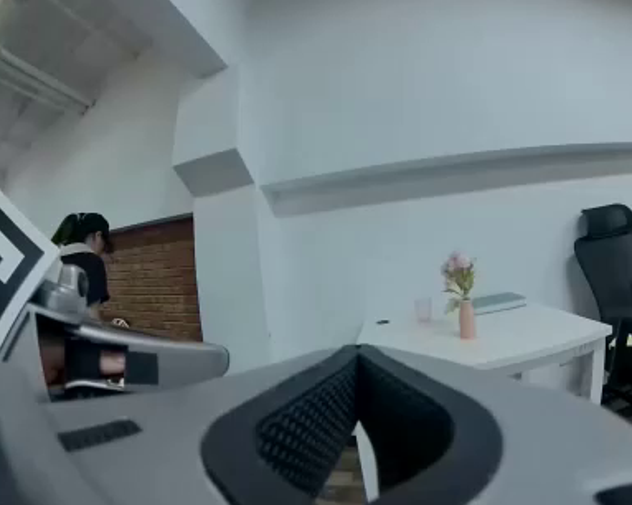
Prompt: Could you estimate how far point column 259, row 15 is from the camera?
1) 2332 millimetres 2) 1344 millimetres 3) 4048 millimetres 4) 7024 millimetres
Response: 2)

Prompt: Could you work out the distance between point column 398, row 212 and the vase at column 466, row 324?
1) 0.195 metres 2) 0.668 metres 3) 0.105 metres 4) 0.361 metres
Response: 2)

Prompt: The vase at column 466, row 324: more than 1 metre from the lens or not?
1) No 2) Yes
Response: 1)

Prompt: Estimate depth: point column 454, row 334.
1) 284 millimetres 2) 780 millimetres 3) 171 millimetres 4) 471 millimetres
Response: 2)

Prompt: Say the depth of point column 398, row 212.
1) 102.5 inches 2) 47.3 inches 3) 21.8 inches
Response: 2)

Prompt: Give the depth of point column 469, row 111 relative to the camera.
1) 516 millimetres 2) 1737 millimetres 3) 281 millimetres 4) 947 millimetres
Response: 4)

